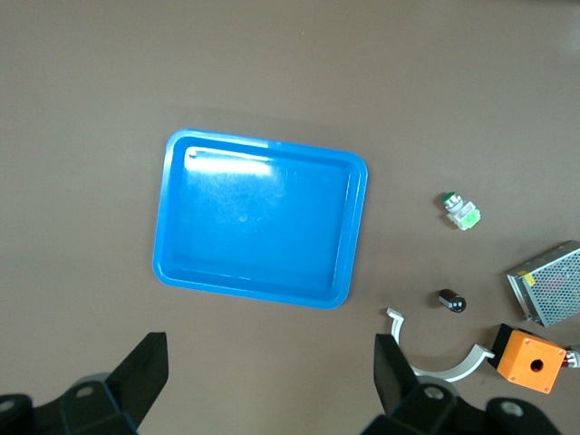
With axes x right, y down, z forward, give the vector in inches that goes from the camera to the capacitor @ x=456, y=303.
(10.4, 5.2, 22.2)
